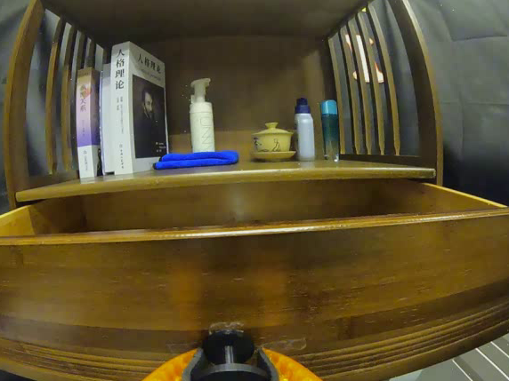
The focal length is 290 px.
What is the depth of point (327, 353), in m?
0.150
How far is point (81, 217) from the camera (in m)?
0.419
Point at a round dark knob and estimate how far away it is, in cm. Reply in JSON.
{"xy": [229, 379], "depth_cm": 10.8}
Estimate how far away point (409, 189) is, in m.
0.325
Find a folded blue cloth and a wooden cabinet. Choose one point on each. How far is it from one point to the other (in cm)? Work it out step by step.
Folded blue cloth: at (196, 159), depth ≈ 48.1 cm
Wooden cabinet: at (222, 15), depth ≈ 43.2 cm
Difference across the image ≈ 36.5 cm
Depth difference = 48.1 - 43.2 = 4.9 cm
Distance = sqrt(difference across the image^2 + depth difference^2) = sqrt(36.5^2 + 4.9^2) = 36.8 cm
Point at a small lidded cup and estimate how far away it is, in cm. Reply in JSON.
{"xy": [273, 142], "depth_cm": 49.9}
